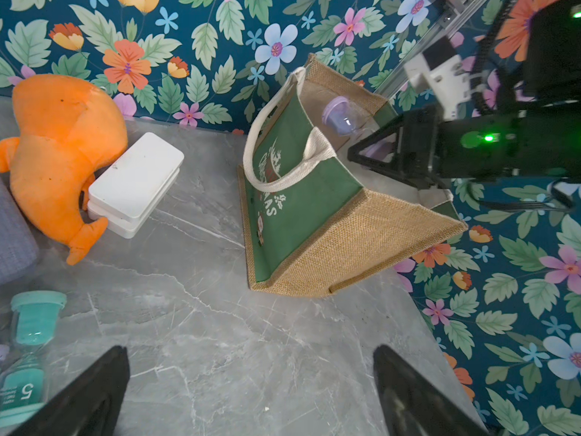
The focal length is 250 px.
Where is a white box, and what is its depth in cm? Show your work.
Position in the image: (131, 187)
Edge pixels: (107, 217), (164, 140)
Apparent size = √((164 - 107)² + (217 - 140)²) = 96 px
True size ≈ 13.6 cm
Distance = focal length · true size / apparent size = 250 · 13.6 / 96 = 35.4 cm
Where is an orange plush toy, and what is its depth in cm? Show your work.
Position in the image: (71, 141)
Edge pixels: (39, 229), (76, 78)
Apparent size = √((76 - 39)² + (229 - 78)²) = 155 px
True size ≈ 17.9 cm
Distance = focal length · true size / apparent size = 250 · 17.9 / 155 = 28.9 cm
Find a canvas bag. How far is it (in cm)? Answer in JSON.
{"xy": [327, 230], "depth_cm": 27.9}
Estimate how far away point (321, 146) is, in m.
0.258
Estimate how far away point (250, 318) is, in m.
0.374
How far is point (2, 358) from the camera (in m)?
0.214
